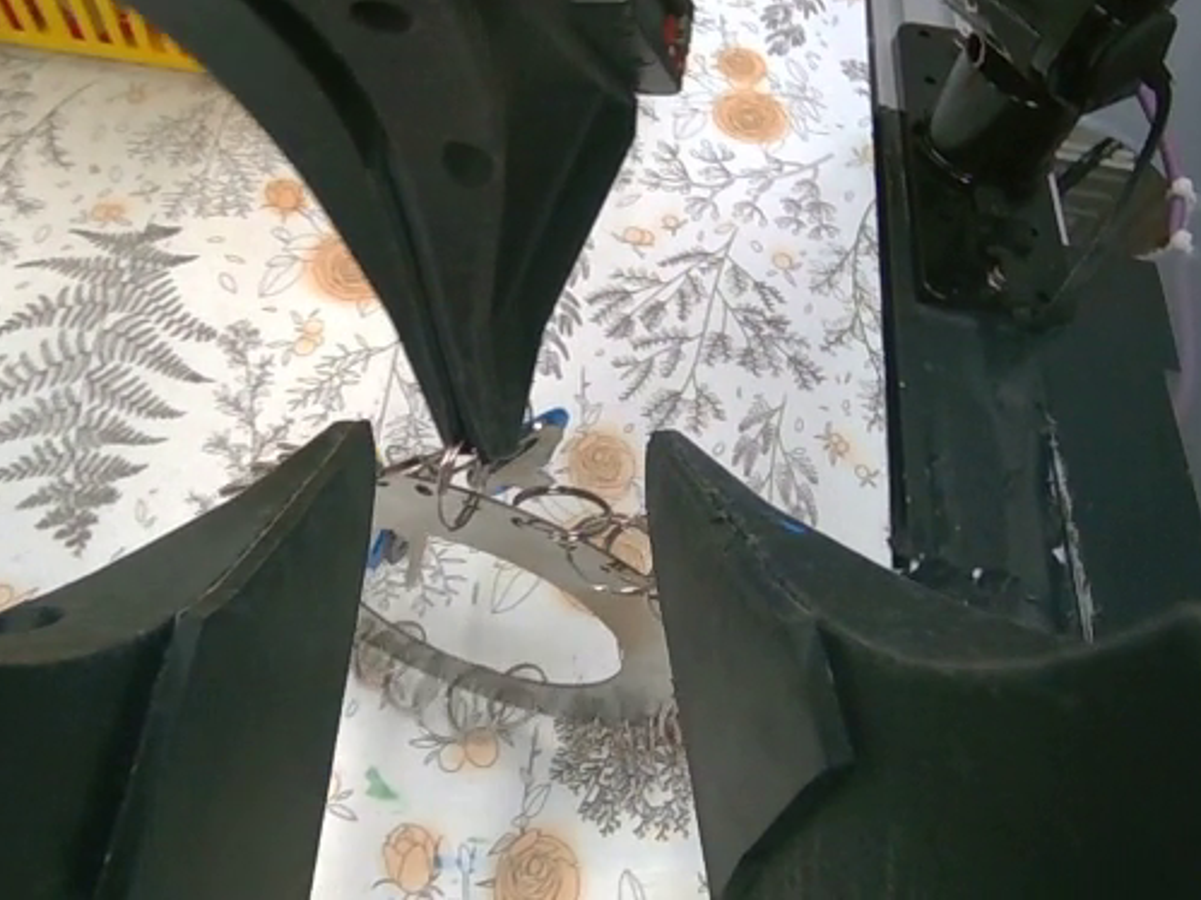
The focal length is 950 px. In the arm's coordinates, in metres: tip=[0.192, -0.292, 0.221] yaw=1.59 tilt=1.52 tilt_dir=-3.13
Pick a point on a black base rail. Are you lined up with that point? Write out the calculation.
Black base rail: at (1016, 251)
Spot straight below the gripper: (485, 752)
Error right in the image ≈ 0.242 m
Error up in the image ≈ 0.218 m
Image right, in the arm's axes = (cos(yaw), sin(yaw)) = (cos(1.59), sin(1.59)) = (-0.019, 1.000)
Image up, in the arm's axes = (-sin(yaw), cos(yaw)) = (-1.000, -0.019)
Move = error right × image right + error up × image up = 0.242 × (-0.019, 1.000) + 0.218 × (-1.000, -0.019) = (-0.223, 0.238) m
Goal = tip + move = (0.192, -0.292) + (-0.223, 0.238) = (-0.031, -0.054) m
Distance to move = √((-0.223)² + 0.238²) = 0.326 m
Lined up (within 0.02 m)? 0.326 ≥ 0.02, so no
